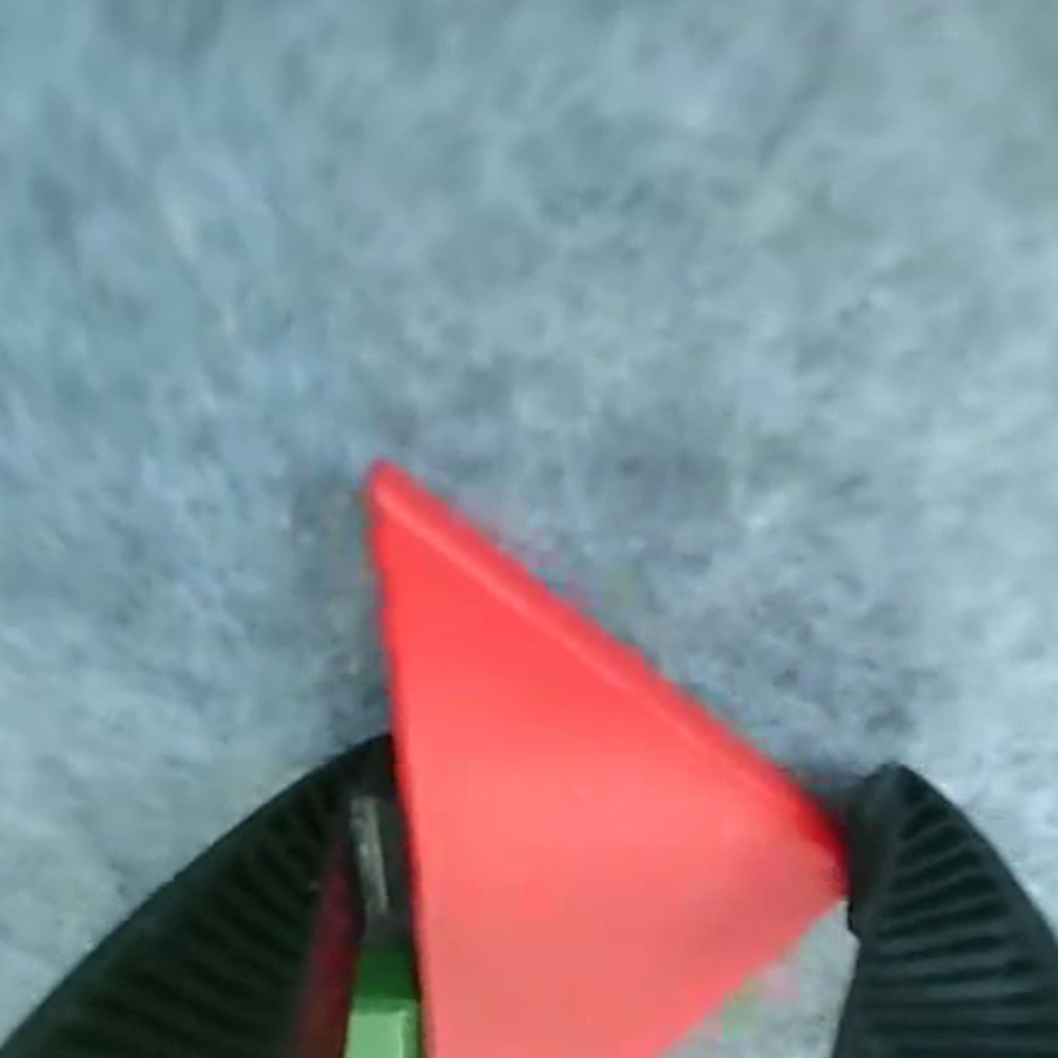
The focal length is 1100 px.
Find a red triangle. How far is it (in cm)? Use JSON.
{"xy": [615, 860], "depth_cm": 10.8}
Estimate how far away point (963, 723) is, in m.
0.113
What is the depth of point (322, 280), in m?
0.096
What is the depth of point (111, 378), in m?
0.101
